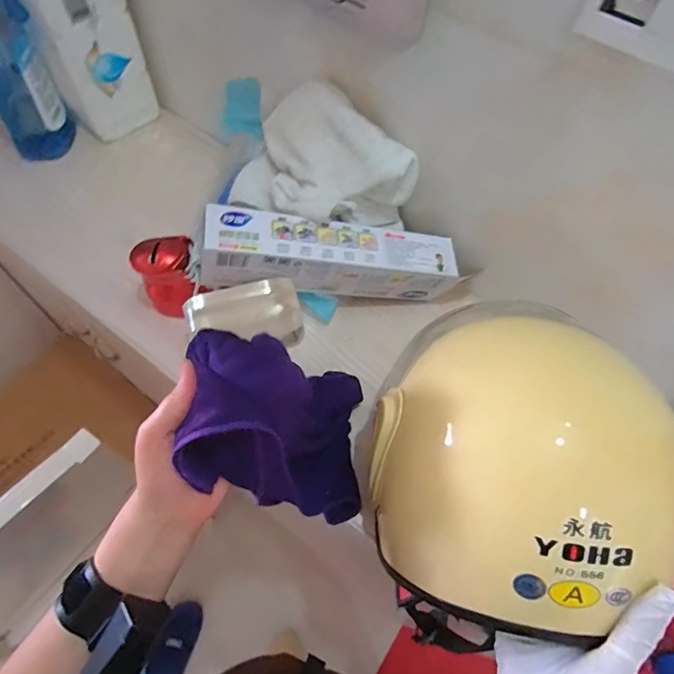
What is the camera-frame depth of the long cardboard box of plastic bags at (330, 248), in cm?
51.4
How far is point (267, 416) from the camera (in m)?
0.349
